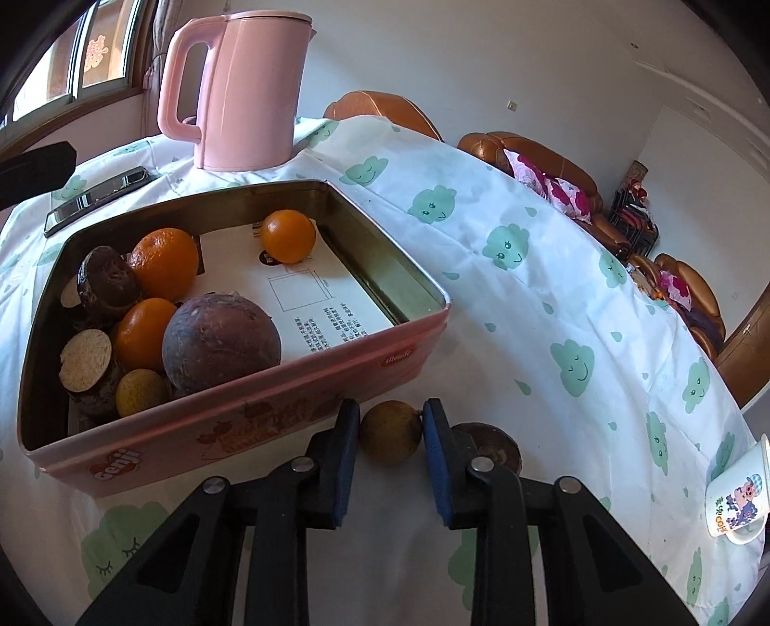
- How wide is the brown round fruit at (391,426) where the fingers would close on it (millimetres)?
- Something like 25 mm.
- Which is at less depth: the pink kettle or the brown round fruit at (391,426)?
- The brown round fruit is nearer the lens.
- How far off is the pink tin at (193,431) from whoever took this picture (millimetres)?
- Estimated at 79 mm.
